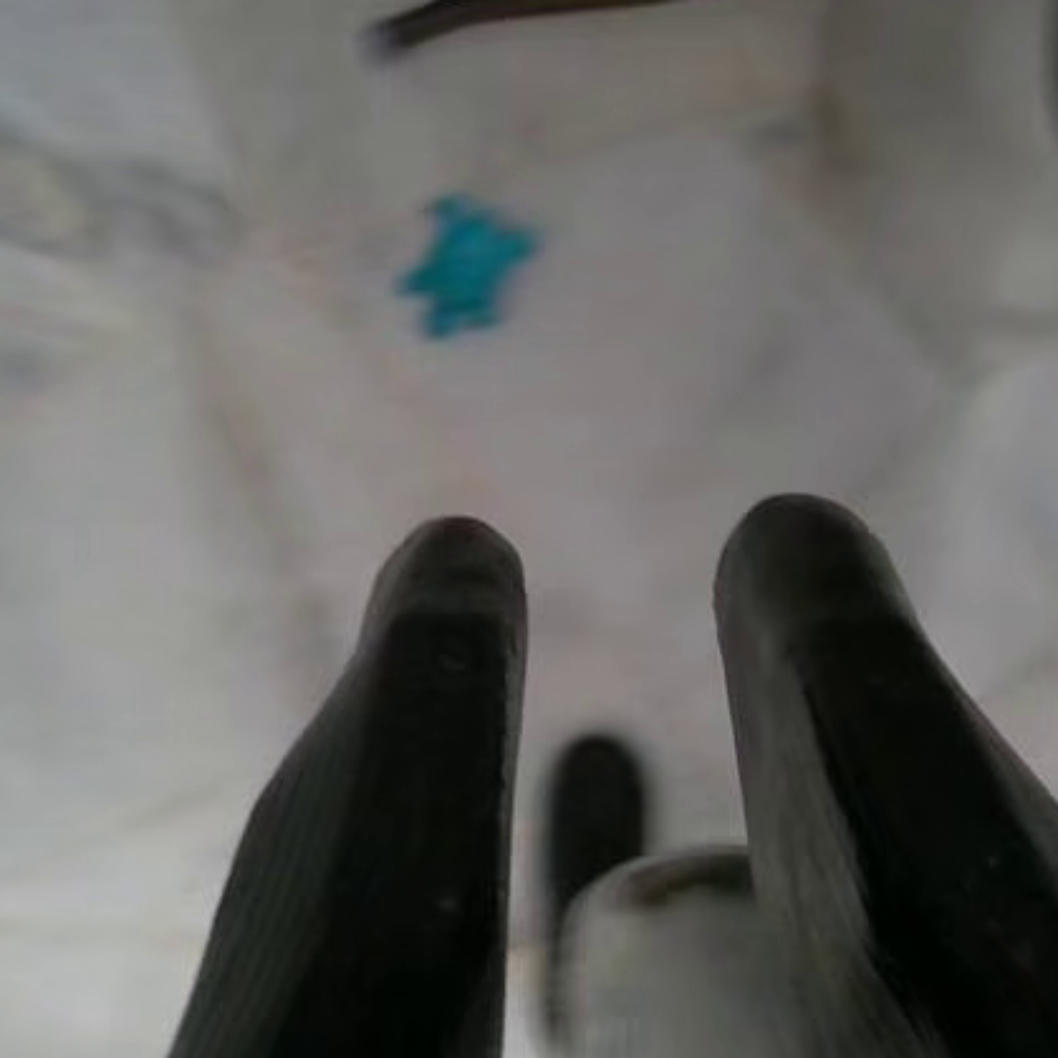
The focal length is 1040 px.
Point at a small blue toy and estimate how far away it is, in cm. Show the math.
Location: (463, 276)
Edge pixels: (428, 337), (491, 210)
Apparent size = √((491 - 428)² + (337 - 210)²) = 142 px
True size ≈ 9.7 cm
Depth = focal length · true size / apparent size = 1040 · 9.7 / 142 = 71.0 cm
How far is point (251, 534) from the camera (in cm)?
64.8
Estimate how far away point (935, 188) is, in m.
0.767
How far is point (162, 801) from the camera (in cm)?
63.4
